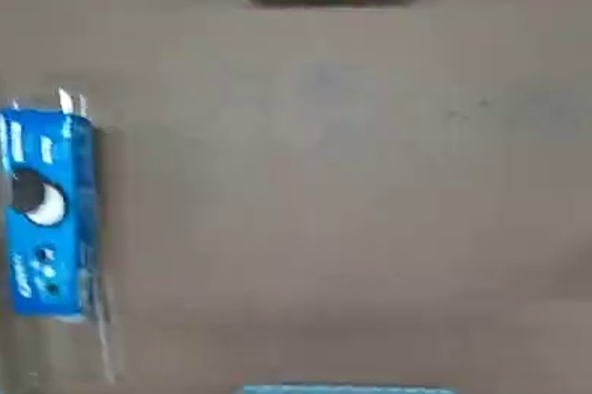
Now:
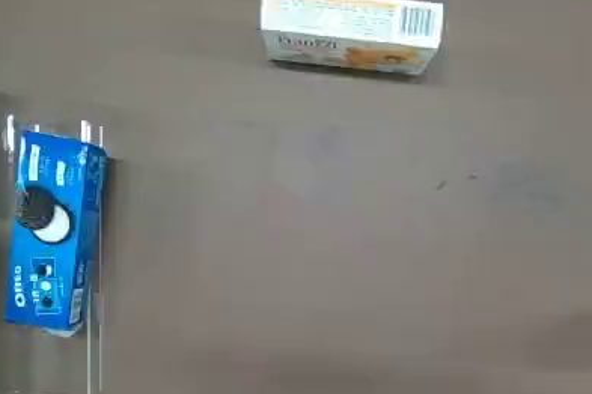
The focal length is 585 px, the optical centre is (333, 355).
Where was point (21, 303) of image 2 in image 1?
[27, 293]
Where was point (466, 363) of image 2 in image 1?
[493, 302]
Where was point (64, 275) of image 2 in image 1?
[65, 259]
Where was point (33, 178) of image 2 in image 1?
[19, 159]
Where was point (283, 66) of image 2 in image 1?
[268, 4]
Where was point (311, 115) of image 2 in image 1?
[302, 55]
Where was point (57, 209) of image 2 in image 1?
[49, 190]
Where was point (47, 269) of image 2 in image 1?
[48, 255]
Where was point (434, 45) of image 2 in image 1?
out of view
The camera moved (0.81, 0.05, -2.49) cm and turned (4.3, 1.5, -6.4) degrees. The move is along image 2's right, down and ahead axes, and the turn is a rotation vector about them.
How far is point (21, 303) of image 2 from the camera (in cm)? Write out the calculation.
In image 1: (27, 293)
Lens distortion: small
Without the rotation = (27, 293) rotated by (-4.3, -1.5, 6.4) degrees = (16, 302)
Disparity in x = 16 − 21 = -5 px, too small to triangulate
Depth ≈ 54.3 cm
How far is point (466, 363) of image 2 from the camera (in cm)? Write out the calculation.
In image 1: (493, 302)
Lens distortion: small
Without the rotation = (493, 302) rotated by (-4.3, -1.5, 6.4) degrees = (479, 363)
Disparity in x = 479 − 466 = 13 px
Pixels from centre = 479 − 333 = 146 px
Depth = (focal length × move right − pixels from centre × move ahead) ÷ disparity = (585 × 0.81 − 146 × (-2.49)) ÷ 13 = (473.85 − (-363.54)) ÷ 13 = 837.39 ÷ 13 = 64.4 cm
